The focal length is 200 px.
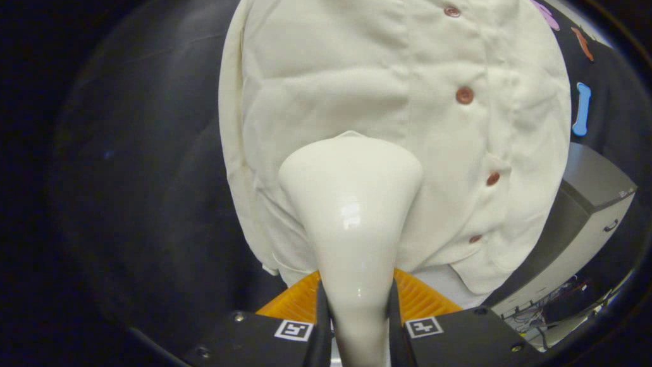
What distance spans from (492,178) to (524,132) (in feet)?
0.197

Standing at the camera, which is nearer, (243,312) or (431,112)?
(243,312)

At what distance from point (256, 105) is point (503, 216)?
252 millimetres

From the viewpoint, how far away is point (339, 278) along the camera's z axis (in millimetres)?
102

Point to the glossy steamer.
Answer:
[351, 214]

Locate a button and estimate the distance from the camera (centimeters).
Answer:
[464,95], 11.0 centimeters

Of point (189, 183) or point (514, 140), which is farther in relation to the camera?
point (189, 183)

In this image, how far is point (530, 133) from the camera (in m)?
0.104

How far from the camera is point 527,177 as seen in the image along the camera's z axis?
12.2 centimetres

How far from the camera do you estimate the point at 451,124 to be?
0.401 ft

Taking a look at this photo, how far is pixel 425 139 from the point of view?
13.2 centimetres

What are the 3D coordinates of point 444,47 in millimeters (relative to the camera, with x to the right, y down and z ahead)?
(81, -118, 98)

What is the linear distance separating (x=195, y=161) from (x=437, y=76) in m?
0.359

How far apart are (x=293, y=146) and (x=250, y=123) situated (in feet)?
0.154

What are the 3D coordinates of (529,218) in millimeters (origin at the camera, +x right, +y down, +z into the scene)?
(212, 46, 130)

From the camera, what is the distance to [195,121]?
11.22 inches

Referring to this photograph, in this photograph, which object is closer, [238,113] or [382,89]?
[382,89]

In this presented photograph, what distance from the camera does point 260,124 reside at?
15.0 centimetres

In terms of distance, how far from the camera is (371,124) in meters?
0.134

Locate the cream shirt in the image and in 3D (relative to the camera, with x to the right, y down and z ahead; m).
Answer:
(356, 62), at (0.017, -0.097, 0.117)
